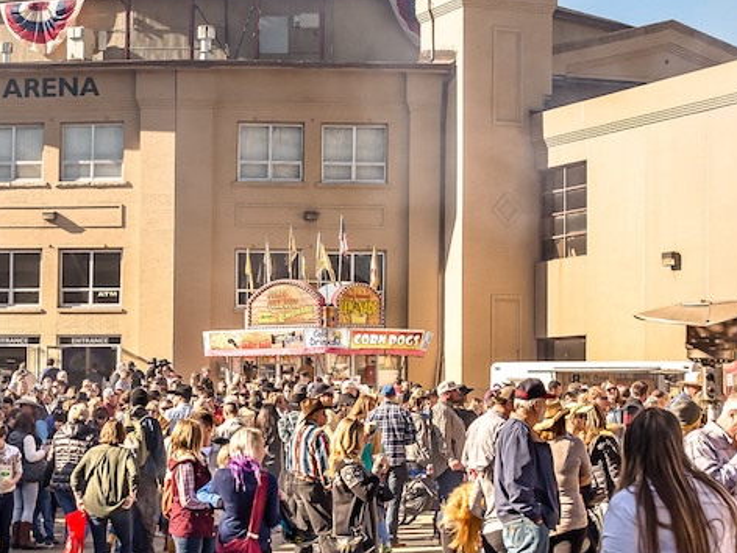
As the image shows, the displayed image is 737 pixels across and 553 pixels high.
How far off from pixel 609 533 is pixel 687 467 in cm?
35

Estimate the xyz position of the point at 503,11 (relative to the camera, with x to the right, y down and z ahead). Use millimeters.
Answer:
(3207, -6324, 40707)

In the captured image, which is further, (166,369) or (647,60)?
(647,60)

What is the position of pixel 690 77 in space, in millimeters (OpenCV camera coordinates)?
(6693, -4144, 35751)

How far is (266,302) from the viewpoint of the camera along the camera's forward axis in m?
34.4

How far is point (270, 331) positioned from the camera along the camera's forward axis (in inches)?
1320

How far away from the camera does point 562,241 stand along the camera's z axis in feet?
131

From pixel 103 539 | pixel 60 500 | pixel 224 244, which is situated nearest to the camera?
pixel 103 539

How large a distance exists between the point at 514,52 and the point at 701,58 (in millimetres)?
9691

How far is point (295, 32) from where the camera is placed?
45036 millimetres

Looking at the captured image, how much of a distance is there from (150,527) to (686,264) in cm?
2030

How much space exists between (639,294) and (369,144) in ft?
27.9

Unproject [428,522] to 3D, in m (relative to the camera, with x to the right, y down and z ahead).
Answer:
(0.78, 3.22, 22.08)

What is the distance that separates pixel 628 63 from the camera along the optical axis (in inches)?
1804

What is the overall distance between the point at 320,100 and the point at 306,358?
25.0 ft

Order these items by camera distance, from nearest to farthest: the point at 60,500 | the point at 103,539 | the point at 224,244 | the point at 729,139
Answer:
the point at 103,539, the point at 60,500, the point at 729,139, the point at 224,244

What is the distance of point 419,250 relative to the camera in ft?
136

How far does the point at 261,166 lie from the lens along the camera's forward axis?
41971 mm

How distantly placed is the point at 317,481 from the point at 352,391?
7.89 m

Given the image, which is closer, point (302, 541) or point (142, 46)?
point (302, 541)

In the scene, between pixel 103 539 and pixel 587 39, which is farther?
pixel 587 39

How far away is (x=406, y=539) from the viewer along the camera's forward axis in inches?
782

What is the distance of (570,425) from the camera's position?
41.3 ft
